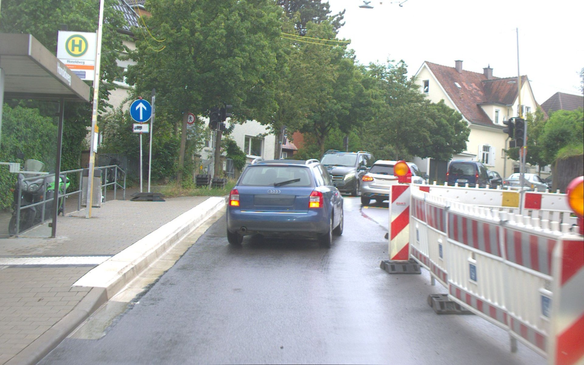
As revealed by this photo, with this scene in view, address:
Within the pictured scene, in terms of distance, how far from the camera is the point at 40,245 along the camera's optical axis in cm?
1490

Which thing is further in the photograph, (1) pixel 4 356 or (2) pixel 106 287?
(2) pixel 106 287

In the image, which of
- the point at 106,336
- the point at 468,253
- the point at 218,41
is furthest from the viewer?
the point at 218,41

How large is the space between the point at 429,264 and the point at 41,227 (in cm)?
715

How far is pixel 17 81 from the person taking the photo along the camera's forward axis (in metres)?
14.7

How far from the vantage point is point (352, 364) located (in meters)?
7.85

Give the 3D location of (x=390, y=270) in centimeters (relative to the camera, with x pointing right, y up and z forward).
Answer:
(136, -123, 1408)

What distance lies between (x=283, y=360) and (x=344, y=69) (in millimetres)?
41199

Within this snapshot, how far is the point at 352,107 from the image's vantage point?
5386 cm

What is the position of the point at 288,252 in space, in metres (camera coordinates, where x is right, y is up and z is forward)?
(-0.02, -1.16, 16.55)

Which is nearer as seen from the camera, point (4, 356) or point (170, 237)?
point (4, 356)

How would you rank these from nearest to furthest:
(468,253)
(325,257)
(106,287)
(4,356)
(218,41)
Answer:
(4,356) → (468,253) → (106,287) → (325,257) → (218,41)

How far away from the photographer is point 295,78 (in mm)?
41473

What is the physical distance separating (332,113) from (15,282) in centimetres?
4527

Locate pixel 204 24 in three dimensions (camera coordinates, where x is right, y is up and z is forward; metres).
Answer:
(-2.53, 4.56, 30.96)

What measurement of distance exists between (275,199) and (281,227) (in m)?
0.44

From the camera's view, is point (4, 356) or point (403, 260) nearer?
point (4, 356)

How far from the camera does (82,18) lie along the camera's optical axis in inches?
1243

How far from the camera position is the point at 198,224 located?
19943 mm

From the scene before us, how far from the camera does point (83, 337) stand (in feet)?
28.9

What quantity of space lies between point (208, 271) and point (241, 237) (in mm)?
3130

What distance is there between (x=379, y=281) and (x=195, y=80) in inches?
795

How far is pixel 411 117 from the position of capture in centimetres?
6509
